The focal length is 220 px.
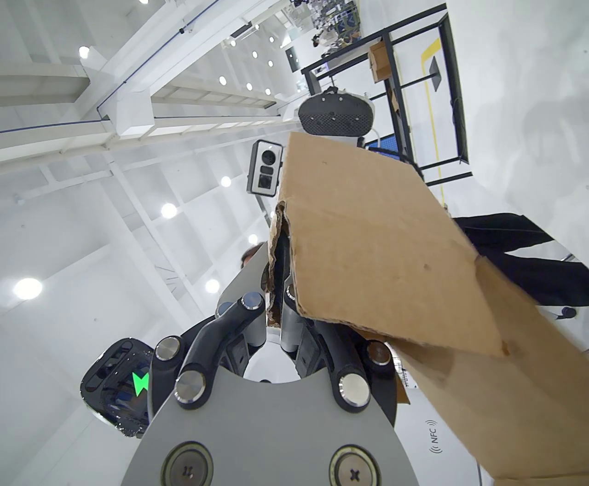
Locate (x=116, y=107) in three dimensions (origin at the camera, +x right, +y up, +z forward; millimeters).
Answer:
(-1924, 1511, 2501)

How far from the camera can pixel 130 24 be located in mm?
3089

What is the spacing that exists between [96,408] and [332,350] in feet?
1.787

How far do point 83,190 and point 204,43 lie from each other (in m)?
2.261

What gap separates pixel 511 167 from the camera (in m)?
0.313

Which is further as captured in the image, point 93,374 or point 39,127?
point 39,127

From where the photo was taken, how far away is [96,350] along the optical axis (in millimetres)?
2482

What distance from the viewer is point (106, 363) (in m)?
0.424

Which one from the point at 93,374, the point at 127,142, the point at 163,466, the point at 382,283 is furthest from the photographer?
the point at 127,142

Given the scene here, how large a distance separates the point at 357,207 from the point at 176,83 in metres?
4.285

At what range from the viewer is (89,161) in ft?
8.829

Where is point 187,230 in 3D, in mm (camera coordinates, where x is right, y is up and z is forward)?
(-1553, 99, 3628)

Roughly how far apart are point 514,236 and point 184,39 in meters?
3.253

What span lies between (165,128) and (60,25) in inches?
66.40

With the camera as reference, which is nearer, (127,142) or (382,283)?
(382,283)

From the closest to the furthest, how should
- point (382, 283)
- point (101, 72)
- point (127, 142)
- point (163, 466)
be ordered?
point (163, 466), point (382, 283), point (101, 72), point (127, 142)

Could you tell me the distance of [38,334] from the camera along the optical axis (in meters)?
2.111

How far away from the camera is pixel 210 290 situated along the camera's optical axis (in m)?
3.713

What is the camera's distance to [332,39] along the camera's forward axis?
3.914m

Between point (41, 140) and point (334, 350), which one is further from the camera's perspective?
point (41, 140)

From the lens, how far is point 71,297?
2372mm

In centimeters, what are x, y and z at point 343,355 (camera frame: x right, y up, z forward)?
(1.9, -3.7, 6.7)

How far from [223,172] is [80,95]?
7.636 feet
